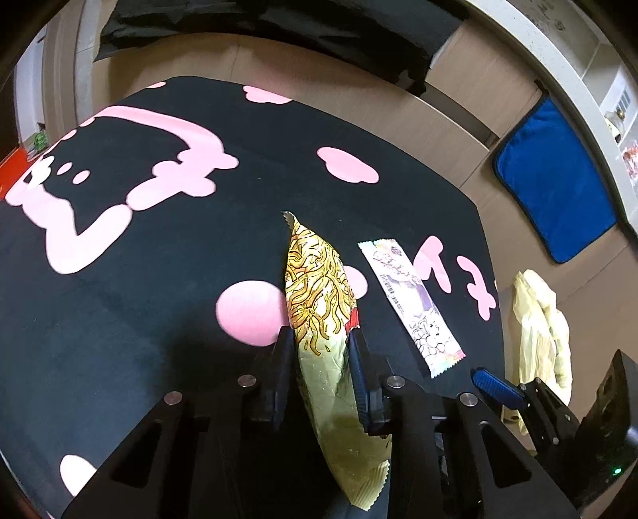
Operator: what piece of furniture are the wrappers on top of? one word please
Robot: table
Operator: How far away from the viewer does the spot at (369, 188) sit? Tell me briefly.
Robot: Somewhere near 9.6 inches.
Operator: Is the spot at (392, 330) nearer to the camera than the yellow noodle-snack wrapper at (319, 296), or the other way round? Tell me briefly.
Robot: The nearer one is the yellow noodle-snack wrapper at (319, 296).
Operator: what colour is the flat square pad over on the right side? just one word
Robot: blue
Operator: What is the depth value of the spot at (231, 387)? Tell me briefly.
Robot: Its depth is about 2.9 inches.
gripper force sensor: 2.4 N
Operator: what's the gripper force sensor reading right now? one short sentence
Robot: the gripper force sensor reads 2.4 N.
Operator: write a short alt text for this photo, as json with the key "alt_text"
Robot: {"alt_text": "a black robot gripper over a dark table with pink shapes, with two snack-style wrappers lying between and beyond its jaws"}
